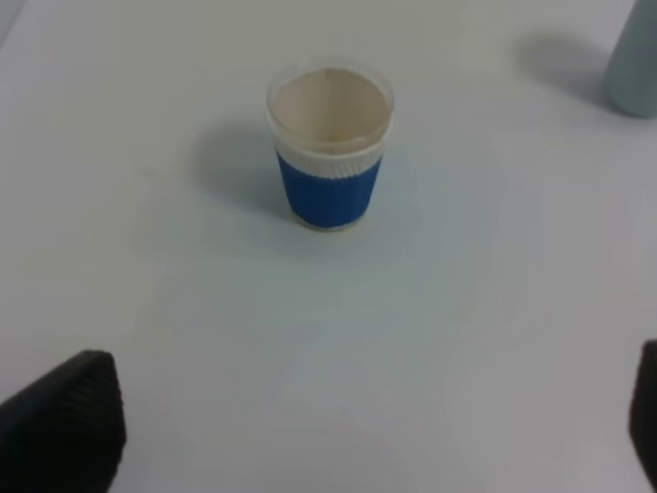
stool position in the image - stool not found
